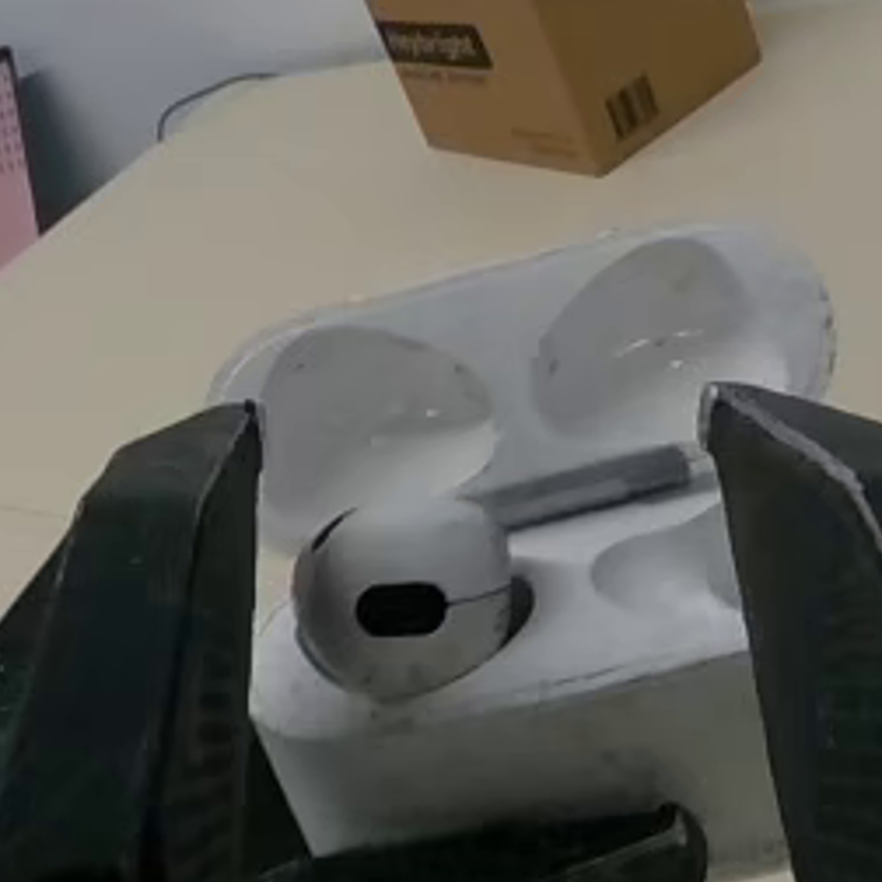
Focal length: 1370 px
**Check whether the earbud at pixel x=407, y=596 measures more than 32 millimetres from side to side. (yes/no)**
no

**At what distance from the camera does the earbud at pixel x=407, y=596 appear in millimetres? Reply in plain English.**
The image puts the earbud at pixel x=407, y=596 at a depth of 104 millimetres.

